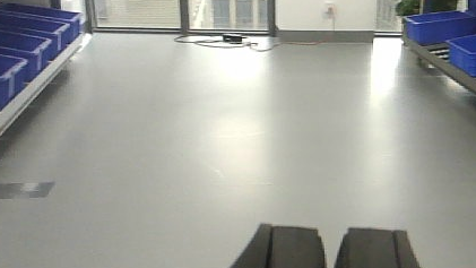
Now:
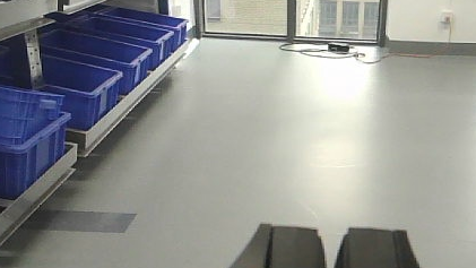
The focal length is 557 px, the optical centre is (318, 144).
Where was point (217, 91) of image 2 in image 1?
[115, 83]
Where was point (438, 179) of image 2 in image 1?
[329, 149]
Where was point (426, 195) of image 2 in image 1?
[319, 162]
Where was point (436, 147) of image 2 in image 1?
[327, 123]
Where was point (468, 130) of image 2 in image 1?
[355, 107]
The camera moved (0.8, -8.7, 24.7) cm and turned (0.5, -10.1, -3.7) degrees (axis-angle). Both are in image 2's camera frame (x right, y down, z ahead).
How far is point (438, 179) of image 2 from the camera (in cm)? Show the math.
Same point in image 1: (329, 149)
Lens distortion: small
With the camera's turn undone = (329, 149) rotated by (-0.5, 10.1, 3.7) degrees = (428, 158)
Shift in y = 158 - 179 = -21 px
Pixels from centre = 158 - 144 = 14 px
Depth = (focal length * move down - pixels from centre * move ahead) / shift = (557 * (-8.7) - 14 * 24.7) / (-21) = (-4845.9 - 345.8) / (-21) = -5191.7 / (-21) = 247.2 cm
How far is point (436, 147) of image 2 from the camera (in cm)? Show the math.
Same point in image 1: (327, 123)
Lens distortion: small
With the camera's turn undone = (327, 123) rotated by (-0.5, 10.1, 3.7) degrees = (428, 131)
Shift in y = 131 - 147 = -16 px
Pixels from centre = 131 - 144 = -13 px
Depth = (focal length * move down - pixels from centre * move ahead) / shift = (557 * (-8.7) - (-13) * 24.7) / (-16) = (-4845.9 - (-321.1)) / (-16) = -4524.8 / (-16) = 282.8 cm
